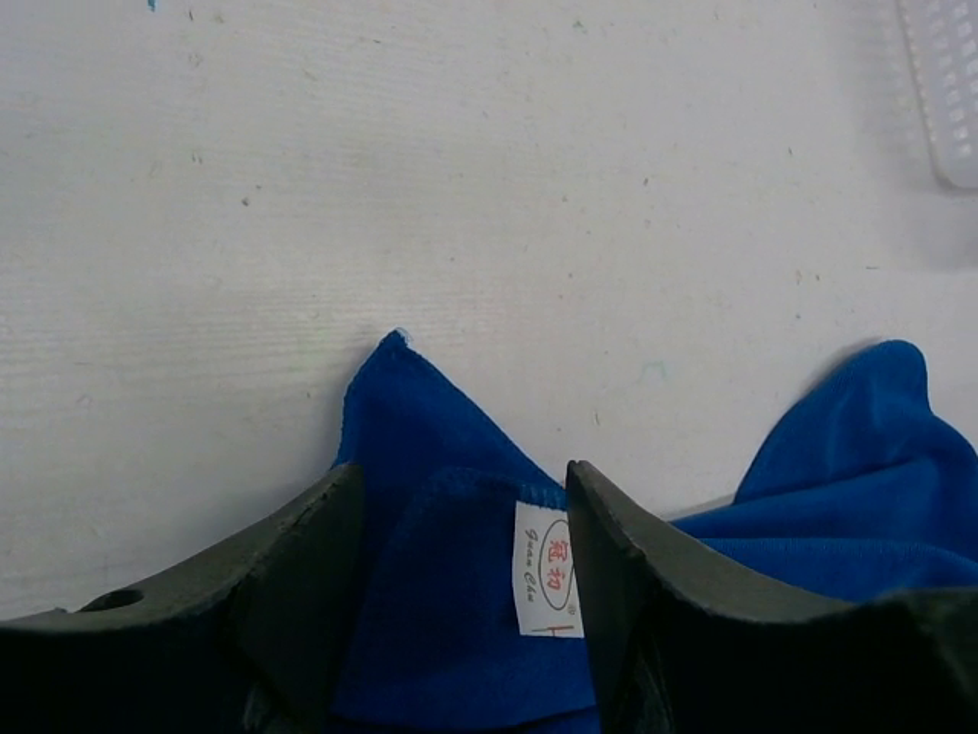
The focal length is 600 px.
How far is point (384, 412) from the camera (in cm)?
18.4
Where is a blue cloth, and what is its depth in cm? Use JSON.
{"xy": [853, 505], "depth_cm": 27.7}
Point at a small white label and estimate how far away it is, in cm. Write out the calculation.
Position in the image: (544, 587)
Endpoints: (533, 504), (551, 635)
Apparent size = sqrt((551 - 533)^2 + (635 - 504)^2) = 132 px
Real size: about 3.5 cm
Depth = focal length * real size / apparent size = 600 * 3.5 / 132 = 15.9 cm
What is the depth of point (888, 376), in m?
0.302
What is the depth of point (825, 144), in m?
0.317
